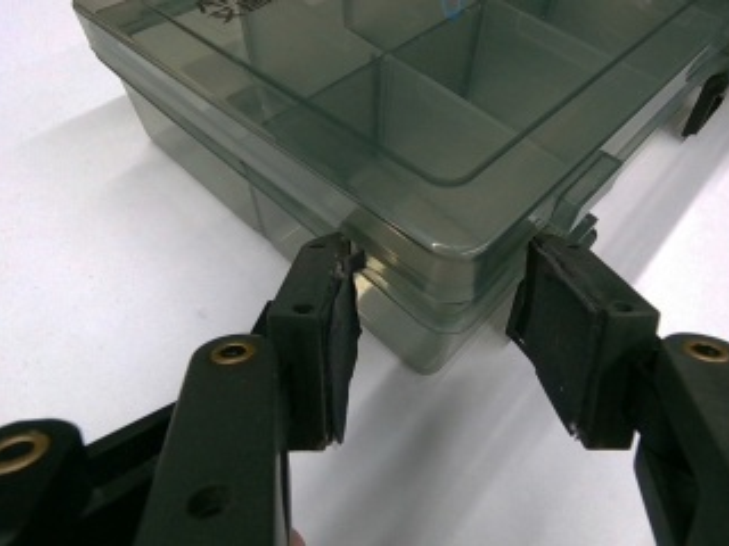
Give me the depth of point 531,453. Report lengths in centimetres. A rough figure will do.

Approximately 12 centimetres.

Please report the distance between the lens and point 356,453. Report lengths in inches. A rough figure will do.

5 inches from the camera.

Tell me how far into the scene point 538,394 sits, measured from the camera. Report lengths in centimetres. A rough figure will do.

13 centimetres from the camera.

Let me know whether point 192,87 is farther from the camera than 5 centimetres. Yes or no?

Yes

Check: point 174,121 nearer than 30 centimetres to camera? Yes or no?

Yes

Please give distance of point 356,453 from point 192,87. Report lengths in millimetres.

I'd say 91 millimetres.

